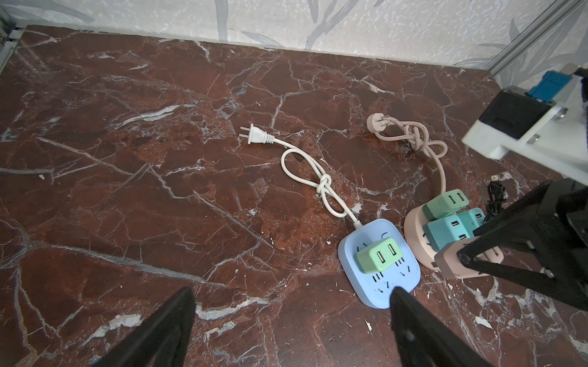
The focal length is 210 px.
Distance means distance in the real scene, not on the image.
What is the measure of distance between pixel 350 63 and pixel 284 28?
0.173 metres

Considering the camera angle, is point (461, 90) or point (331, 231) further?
point (461, 90)

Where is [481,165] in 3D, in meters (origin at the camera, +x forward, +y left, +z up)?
(0.454, -0.416, 0.036)

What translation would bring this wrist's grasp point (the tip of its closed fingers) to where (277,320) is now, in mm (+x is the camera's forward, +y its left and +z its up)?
(169, 18, -113)

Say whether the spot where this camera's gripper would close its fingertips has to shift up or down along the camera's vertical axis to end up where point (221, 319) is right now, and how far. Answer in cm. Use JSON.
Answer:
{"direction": "down", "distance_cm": 10.5}

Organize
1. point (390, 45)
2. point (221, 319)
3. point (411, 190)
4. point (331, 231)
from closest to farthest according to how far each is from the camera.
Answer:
point (221, 319), point (331, 231), point (411, 190), point (390, 45)

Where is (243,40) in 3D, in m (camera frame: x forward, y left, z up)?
(0.483, 0.116, 0.312)

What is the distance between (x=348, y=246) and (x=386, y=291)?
70mm

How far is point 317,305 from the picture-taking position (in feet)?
0.912

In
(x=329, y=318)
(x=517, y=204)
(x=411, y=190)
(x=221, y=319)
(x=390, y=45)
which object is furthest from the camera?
(x=390, y=45)

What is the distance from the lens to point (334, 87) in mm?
461

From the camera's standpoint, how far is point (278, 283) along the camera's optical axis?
0.280m

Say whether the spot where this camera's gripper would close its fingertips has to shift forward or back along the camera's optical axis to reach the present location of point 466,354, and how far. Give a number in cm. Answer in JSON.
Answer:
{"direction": "back", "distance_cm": 3.5}

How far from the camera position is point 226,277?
0.889 feet

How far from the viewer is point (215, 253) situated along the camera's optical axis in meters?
0.280

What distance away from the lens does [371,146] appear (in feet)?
1.354

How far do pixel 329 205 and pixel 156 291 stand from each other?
9.91 inches

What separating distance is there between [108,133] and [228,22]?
0.322m

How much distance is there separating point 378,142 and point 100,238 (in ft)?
1.541

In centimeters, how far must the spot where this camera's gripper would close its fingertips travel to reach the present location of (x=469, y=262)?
20.3

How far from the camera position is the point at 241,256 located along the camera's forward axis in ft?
0.934

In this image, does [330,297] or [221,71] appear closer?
[330,297]

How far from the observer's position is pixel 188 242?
0.279 meters

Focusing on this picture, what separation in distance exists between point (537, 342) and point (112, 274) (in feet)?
2.008

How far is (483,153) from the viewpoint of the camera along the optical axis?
0.175 metres

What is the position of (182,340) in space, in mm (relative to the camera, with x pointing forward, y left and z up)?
(85, 46, -61)

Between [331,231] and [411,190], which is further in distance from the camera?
[411,190]
